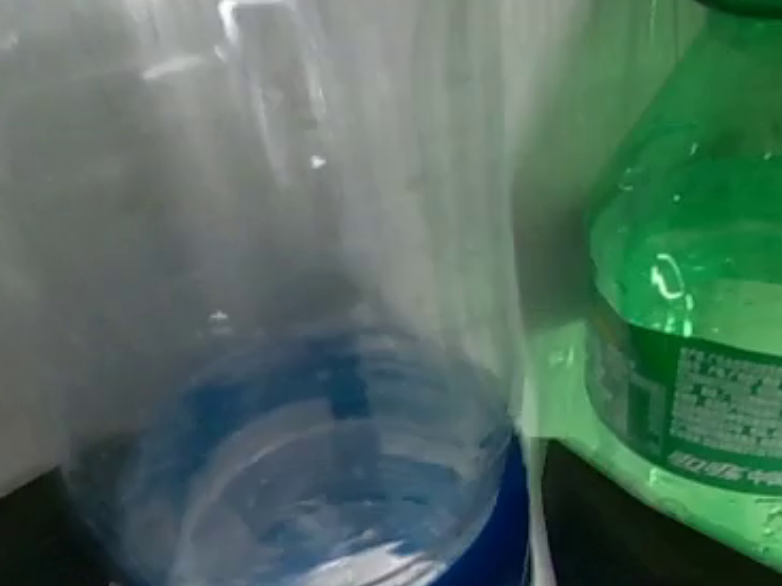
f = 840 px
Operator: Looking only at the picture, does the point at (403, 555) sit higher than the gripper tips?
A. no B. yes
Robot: A
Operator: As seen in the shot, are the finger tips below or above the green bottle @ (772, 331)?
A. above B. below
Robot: B
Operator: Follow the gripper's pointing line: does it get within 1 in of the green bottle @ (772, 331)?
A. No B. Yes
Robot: A
